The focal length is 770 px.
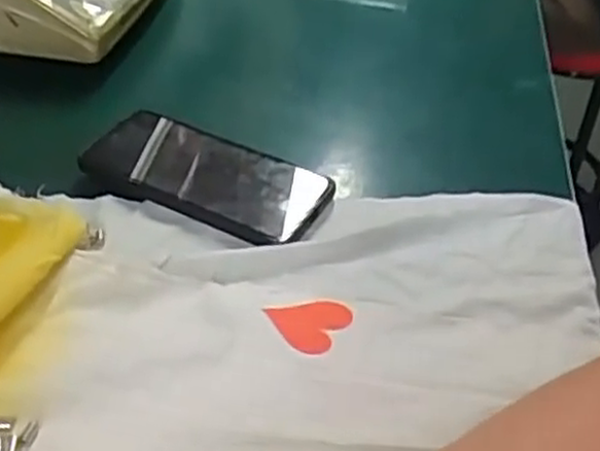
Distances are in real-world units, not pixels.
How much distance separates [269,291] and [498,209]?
173 millimetres

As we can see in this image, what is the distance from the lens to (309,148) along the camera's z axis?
56.2 cm

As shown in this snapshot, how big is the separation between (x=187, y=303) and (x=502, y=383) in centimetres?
17.1

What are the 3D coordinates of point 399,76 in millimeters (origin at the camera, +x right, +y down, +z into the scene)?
(84, -128, 690)

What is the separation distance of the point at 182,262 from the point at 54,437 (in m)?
0.129

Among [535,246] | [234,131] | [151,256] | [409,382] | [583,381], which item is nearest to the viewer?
[583,381]

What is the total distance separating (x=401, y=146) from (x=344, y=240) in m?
0.146

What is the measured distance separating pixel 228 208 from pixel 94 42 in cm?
22.0

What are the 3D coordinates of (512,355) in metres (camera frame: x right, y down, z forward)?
(0.110, 0.069, 0.416)

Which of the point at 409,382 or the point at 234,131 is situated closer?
the point at 409,382

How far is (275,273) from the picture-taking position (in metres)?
0.450

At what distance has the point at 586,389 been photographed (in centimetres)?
32.7

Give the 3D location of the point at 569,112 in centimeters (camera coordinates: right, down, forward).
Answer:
(50.4, -21.0, 153.9)

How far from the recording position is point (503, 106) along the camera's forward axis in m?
0.636

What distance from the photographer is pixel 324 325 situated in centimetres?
42.2

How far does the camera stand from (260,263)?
452mm

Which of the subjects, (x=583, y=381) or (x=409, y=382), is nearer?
(x=583, y=381)

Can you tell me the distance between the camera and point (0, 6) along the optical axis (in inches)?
23.39

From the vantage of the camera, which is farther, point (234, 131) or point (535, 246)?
point (234, 131)

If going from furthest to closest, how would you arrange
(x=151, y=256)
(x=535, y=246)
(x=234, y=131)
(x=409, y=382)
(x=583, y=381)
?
(x=234, y=131) → (x=535, y=246) → (x=151, y=256) → (x=409, y=382) → (x=583, y=381)

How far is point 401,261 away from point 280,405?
0.440 ft

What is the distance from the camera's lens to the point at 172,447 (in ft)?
1.158

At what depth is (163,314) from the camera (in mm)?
416
